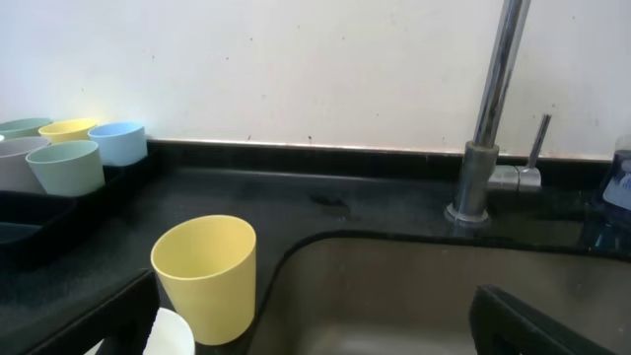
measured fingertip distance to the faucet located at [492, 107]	35.3 centimetres
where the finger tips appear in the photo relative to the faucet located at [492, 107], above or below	below
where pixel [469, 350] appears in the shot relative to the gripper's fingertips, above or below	below
